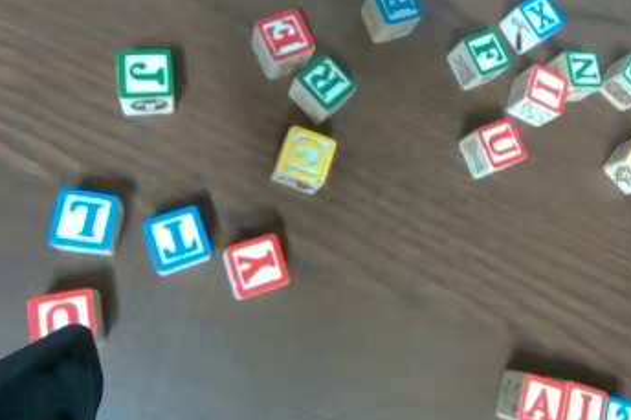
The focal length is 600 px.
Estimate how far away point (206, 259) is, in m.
0.356
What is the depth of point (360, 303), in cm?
37.7
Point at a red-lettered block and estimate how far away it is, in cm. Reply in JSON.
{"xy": [255, 261], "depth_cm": 33.5}
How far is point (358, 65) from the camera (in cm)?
41.9
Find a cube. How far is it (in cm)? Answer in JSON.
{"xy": [309, 147], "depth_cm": 36.2}
